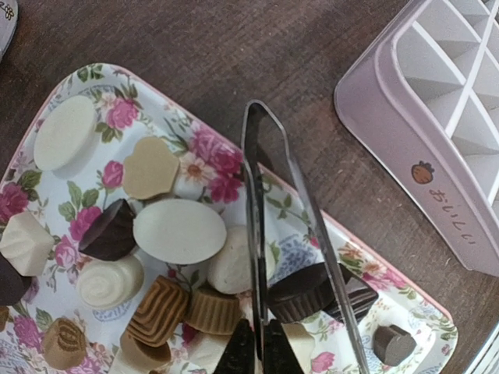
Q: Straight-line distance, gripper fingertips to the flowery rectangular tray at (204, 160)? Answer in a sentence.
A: I estimate 79 mm.
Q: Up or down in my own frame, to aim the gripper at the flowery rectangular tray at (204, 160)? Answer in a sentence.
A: Go up.
